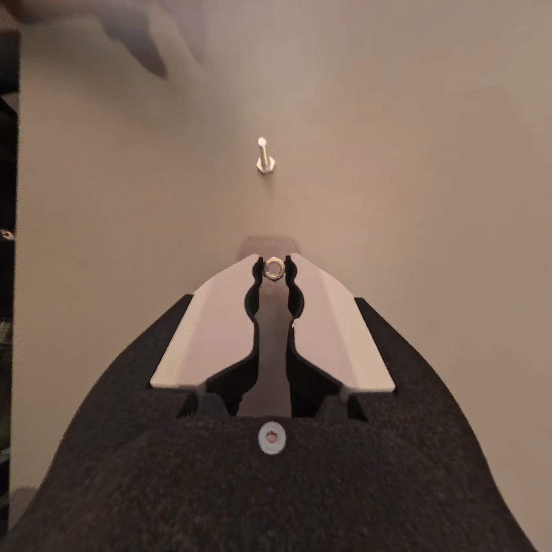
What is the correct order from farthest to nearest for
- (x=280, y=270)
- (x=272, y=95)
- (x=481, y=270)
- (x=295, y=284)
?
(x=272, y=95)
(x=481, y=270)
(x=280, y=270)
(x=295, y=284)

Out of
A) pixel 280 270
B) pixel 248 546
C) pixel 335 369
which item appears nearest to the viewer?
pixel 248 546

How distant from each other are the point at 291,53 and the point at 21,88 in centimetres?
26.7

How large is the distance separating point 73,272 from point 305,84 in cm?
25.8

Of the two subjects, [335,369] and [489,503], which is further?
[335,369]

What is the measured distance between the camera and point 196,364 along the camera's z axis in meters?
0.068

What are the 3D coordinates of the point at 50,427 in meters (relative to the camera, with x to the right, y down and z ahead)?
(-0.171, 0.115, 0.180)

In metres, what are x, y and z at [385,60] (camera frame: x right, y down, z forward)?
(0.095, -0.187, 0.204)

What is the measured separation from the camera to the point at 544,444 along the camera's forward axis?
0.153 meters

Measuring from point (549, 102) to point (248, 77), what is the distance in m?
0.245

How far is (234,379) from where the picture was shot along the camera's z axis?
69mm

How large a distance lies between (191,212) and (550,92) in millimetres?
303

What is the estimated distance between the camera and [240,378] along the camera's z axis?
70 millimetres

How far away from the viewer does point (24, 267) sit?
20.2 centimetres

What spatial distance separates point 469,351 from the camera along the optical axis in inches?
6.48

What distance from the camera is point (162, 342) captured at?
74 millimetres

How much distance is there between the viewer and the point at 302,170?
0.641ft

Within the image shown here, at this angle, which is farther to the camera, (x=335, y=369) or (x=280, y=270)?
(x=280, y=270)

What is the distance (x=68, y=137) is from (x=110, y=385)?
269 mm

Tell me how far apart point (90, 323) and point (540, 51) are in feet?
1.402

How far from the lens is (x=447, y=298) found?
0.171 metres

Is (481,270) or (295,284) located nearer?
(295,284)

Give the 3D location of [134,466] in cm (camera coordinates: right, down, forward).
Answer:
(-2.6, 3.6, 4.5)
